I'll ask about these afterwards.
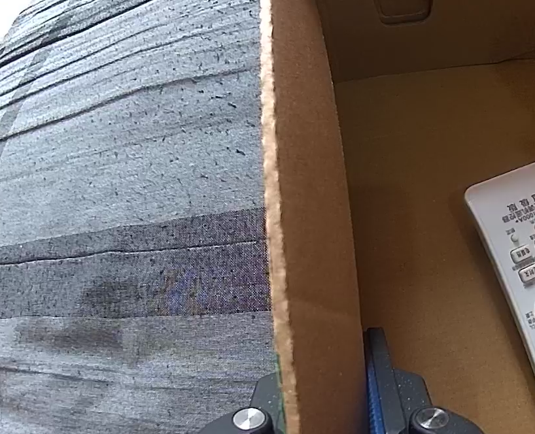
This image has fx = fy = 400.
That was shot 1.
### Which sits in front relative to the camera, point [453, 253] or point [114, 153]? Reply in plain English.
Of point [453, 253] and point [114, 153], the shallower in depth is point [453, 253].

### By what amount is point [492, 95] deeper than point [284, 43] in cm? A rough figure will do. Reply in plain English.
The range offset of point [492, 95] beyond point [284, 43] is 9 cm.

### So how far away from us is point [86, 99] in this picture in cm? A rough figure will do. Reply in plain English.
The camera sees point [86, 99] at a depth of 29 cm.

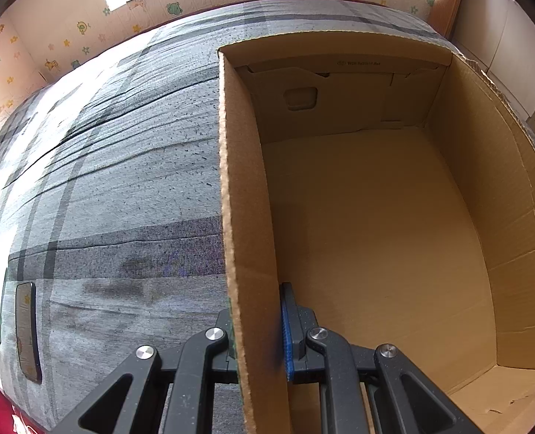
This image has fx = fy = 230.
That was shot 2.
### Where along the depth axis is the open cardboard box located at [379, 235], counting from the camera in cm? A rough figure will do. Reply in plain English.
The photo places the open cardboard box located at [379, 235] at a depth of 17 cm.

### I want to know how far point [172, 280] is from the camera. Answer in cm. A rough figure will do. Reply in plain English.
The photo places point [172, 280] at a depth of 18 cm.

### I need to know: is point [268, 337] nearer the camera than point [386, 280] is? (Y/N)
Y

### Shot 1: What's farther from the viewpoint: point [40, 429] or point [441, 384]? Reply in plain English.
Of point [40, 429] and point [441, 384], the one farther from the camera is point [40, 429].

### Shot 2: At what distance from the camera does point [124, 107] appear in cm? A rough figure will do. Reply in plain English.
Point [124, 107] is at a depth of 33 cm.

